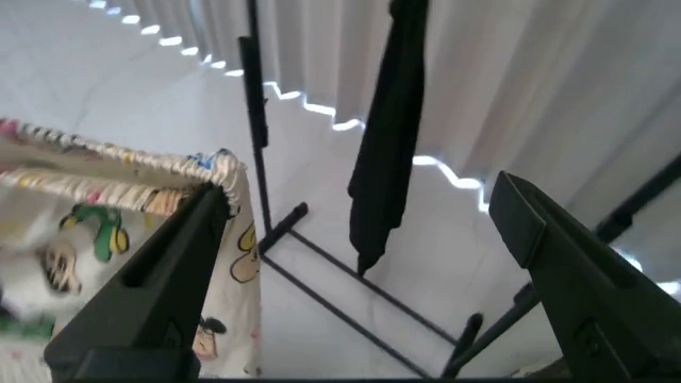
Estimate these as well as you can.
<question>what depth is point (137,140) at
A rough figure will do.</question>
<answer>1.5 m</answer>
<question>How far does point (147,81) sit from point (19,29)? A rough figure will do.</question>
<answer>0.8 m</answer>
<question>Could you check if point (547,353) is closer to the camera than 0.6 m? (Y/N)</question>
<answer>N</answer>
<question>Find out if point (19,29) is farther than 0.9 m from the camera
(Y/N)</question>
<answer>Y</answer>
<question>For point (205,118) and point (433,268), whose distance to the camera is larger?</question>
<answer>point (205,118)</answer>
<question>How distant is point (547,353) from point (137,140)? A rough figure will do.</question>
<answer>1.8 m</answer>
